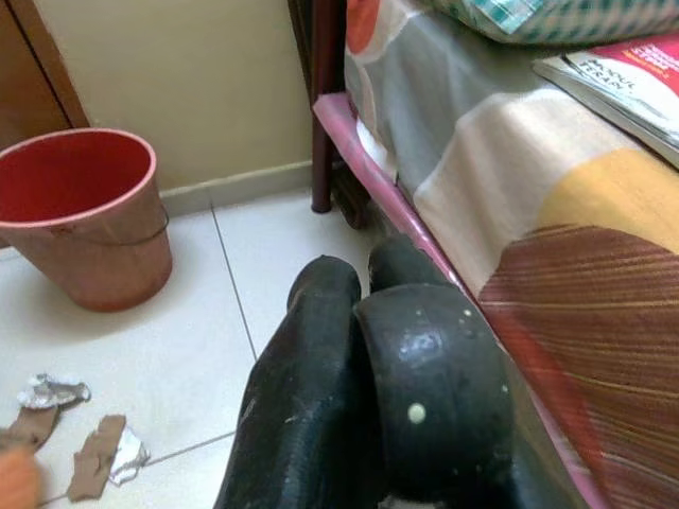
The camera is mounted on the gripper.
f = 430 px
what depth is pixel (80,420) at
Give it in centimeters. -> 75.5
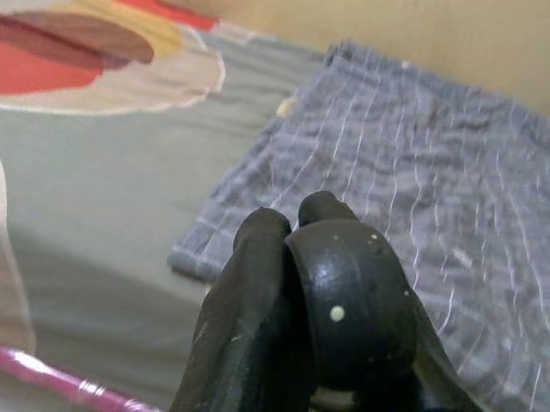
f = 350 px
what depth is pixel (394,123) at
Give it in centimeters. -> 69.6
